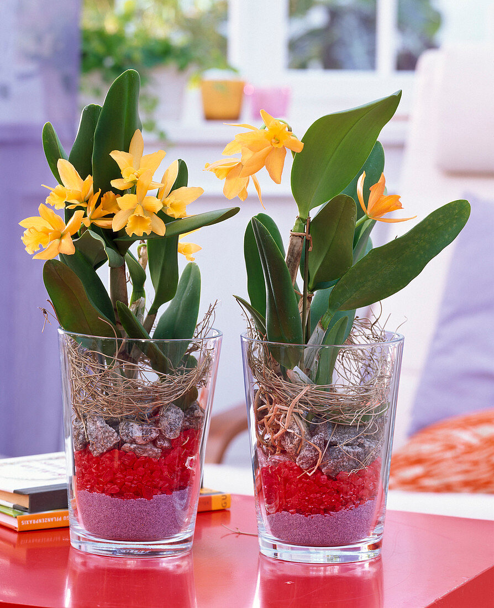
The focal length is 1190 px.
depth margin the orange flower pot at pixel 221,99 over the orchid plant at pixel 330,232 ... 8 feet
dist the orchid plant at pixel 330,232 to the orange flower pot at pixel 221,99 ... 8 feet
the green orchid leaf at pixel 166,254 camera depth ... 4 feet
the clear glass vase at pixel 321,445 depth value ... 4 feet
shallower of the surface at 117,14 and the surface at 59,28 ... the surface at 59,28
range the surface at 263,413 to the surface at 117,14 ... 8 feet
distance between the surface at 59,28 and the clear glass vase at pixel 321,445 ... 6 feet
